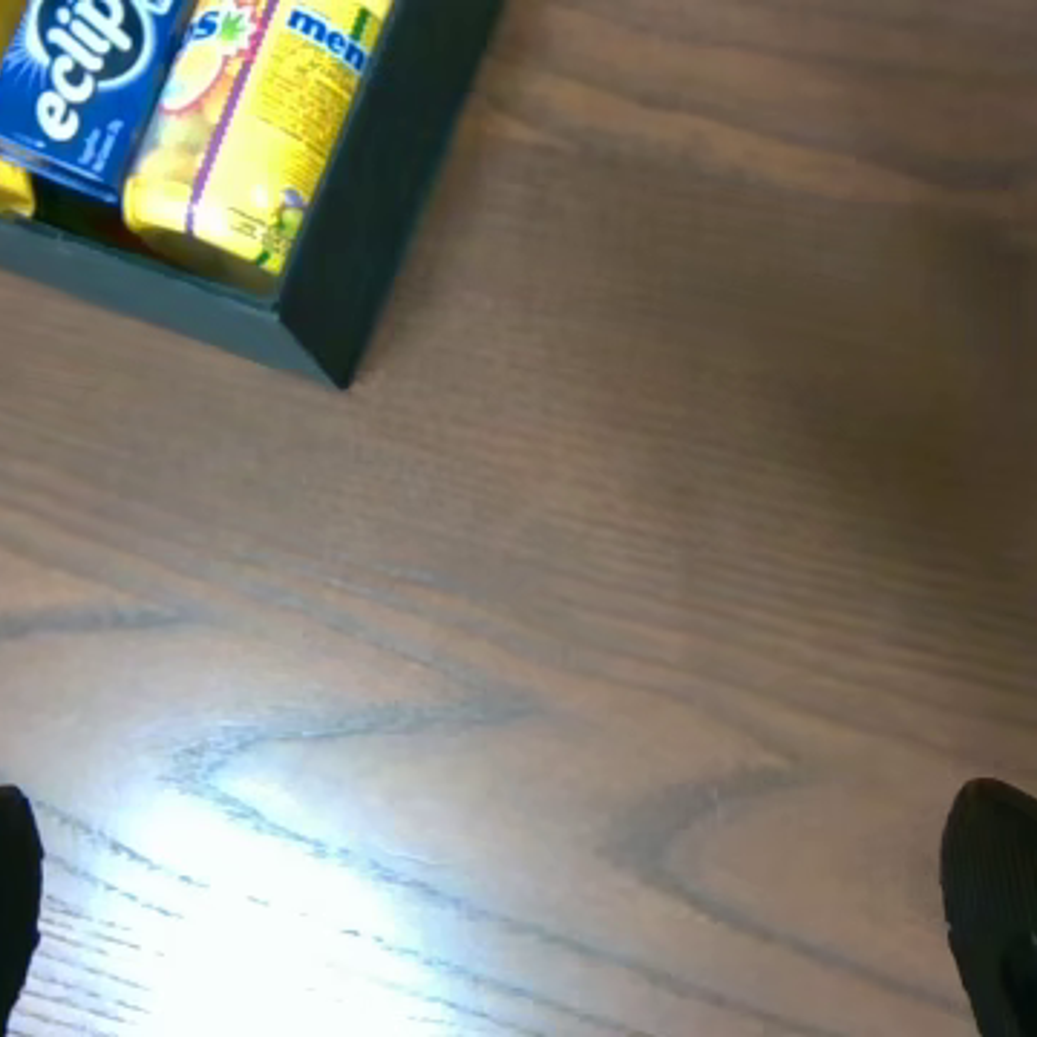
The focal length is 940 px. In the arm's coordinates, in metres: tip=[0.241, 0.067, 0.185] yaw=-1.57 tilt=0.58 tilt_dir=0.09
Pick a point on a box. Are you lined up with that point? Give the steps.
Box: pixel (298, 329)
Going straight down, the gripper lands at: (518, 725)
Gap right in the image ≈ -0.054 m
Gap up in the image ≈ 0.103 m
Image right, in the arm's axes = (cos(yaw), sin(yaw)) = (cos(-1.57), sin(-1.57)) = (0.001, -1.000)
Image up, in the arm's axes = (-sin(yaw), cos(yaw)) = (1.000, 0.001)
Move = gap right · image right + gap up · image up = -0.054 · (0.001, -1.000) + 0.103 · (1.000, 0.001) = (0.103, 0.054) m
Target = tip + move = (0.241, 0.067) + (0.103, 0.054) = (0.344, 0.121) m
Length of the move = √(0.103² + 0.054²) = 0.116 m
Lined up (within 0.02 m)? 0.116 ≥ 0.02, so no
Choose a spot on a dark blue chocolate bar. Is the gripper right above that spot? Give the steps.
Dark blue chocolate bar: pixel (73, 96)
Going straight down, the gripper lands at: (518, 725)
Gap right in the image ≈ -0.107 m
Gap up in the image ≈ 0.157 m
Image right, in the arm's axes = (cos(yaw), sin(yaw)) = (cos(-1.57), sin(-1.57)) = (0.001, -1.000)
Image up, in the arm's axes = (-sin(yaw), cos(yaw)) = (1.000, 0.001)
Move = gap right · image right + gap up · image up = -0.107 · (0.001, -1.000) + 0.157 · (1.000, 0.001) = (0.157, 0.107) m
Target = tip + move = (0.241, 0.067) + (0.157, 0.107) = (0.398, 0.174) m
Length of the move = √(0.157² + 0.107²) = 0.190 m
Lined up (within 0.02 m)? 0.190 ≥ 0.02, so no
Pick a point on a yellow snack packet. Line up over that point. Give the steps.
Yellow snack packet: pixel (272, 61)
Going straight down, the gripper lands at: (518, 725)
Gap right in the image ≈ -0.058 m
Gap up in the image ≈ 0.165 m
Image right, in the arm's axes = (cos(yaw), sin(yaw)) = (cos(-1.57), sin(-1.57)) = (0.001, -1.000)
Image up, in the arm's axes = (-sin(yaw), cos(yaw)) = (1.000, 0.001)
Move = gap right · image right + gap up · image up = -0.058 · (0.001, -1.000) + 0.165 · (1.000, 0.001) = (0.165, 0.058) m
Target = tip + move = (0.241, 0.067) + (0.165, 0.058) = (0.406, 0.125) m
Length of the move = √(0.165² + 0.058²) = 0.175 m
Lined up to begin with (within 0.02 m)? 0.175 ≥ 0.02, so no
